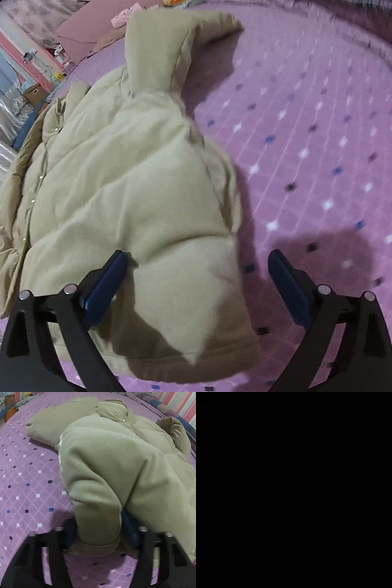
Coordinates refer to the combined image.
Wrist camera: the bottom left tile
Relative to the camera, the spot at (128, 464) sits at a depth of 8.4 cm.
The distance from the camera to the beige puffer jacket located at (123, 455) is 8.3 cm.
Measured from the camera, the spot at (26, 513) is 12.6 cm away.
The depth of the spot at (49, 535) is 6.4 cm.
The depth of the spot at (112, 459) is 8.4 cm.
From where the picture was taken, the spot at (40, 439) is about 16.2 cm away.
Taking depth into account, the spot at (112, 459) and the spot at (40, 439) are 19.0 cm apart.
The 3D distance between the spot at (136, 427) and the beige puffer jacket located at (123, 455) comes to 26.6 cm.
